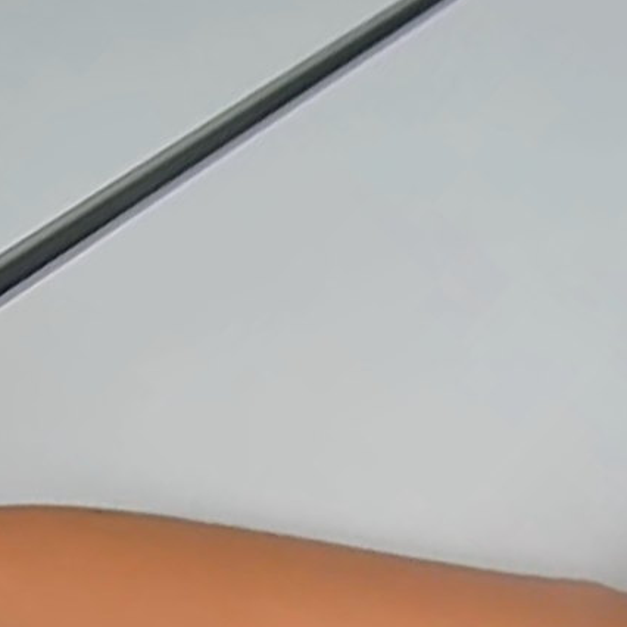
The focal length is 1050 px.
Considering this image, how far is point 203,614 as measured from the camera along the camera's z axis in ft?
1.02

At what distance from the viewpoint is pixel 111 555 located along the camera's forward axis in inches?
12.72

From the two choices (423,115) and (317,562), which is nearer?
(317,562)

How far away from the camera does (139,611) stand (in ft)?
1.02

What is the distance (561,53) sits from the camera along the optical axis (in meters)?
0.47

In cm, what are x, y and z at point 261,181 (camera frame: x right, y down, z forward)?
(-2.3, -5.8, 46.7)

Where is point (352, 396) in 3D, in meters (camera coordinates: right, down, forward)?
(0.018, 0.037, 0.474)

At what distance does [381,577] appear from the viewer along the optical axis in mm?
326

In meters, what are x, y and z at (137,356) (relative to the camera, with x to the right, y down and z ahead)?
(-0.074, 0.018, 0.459)

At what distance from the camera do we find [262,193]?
0.47 meters

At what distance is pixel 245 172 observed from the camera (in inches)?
18.36

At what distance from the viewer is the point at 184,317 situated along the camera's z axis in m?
0.47

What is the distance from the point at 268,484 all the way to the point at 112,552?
15.0 cm

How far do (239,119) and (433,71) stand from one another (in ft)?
0.30

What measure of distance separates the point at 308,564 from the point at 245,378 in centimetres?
15.3

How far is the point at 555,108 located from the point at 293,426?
0.608 feet

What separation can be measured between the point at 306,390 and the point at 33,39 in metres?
0.28

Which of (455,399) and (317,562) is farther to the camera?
(455,399)

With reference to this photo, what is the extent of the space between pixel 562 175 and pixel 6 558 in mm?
281

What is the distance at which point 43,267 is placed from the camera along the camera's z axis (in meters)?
0.45
